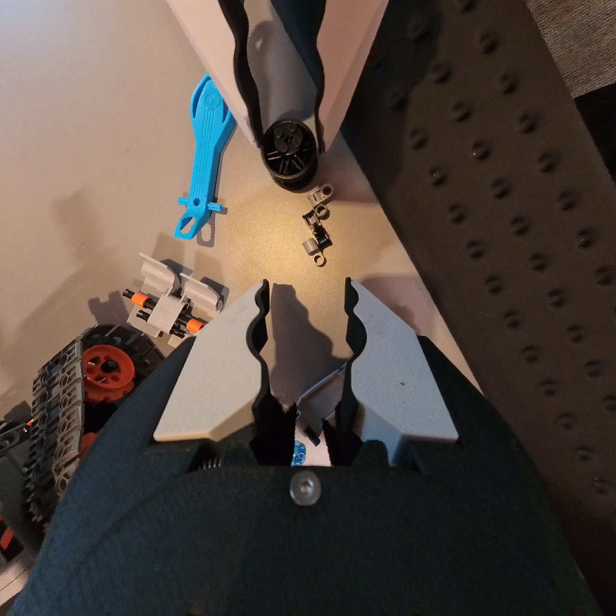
[request] The spot at [602, 25]: how much farther than the spot at [485, 78] in meters?
[reply] 0.629
[request] closer one? the spot at [295, 173] / the spot at [367, 272]
[reply] spot at [295, 173]
[request] The spot at [362, 465] is how far from the camera in meters?
[reply] 0.055
[request] Find the distance between the spot at [7, 365] and the camera. In meters, please.
[reply] 0.193
